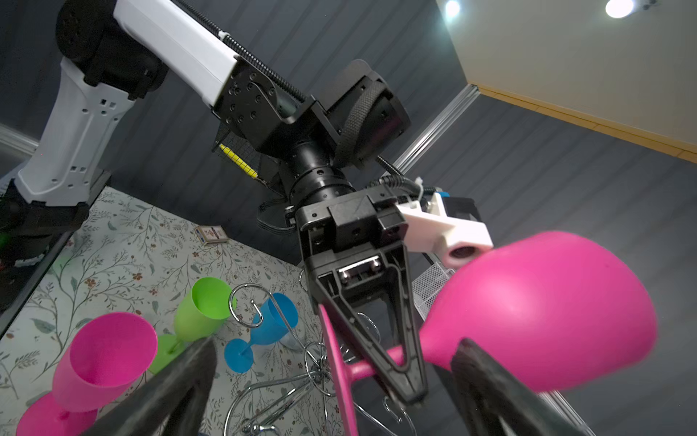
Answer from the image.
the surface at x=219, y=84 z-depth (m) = 0.230
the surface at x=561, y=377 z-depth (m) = 0.124
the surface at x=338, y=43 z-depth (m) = 0.676
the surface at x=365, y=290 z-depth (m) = 0.162
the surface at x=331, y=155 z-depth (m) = 0.223
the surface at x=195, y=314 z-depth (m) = 0.391
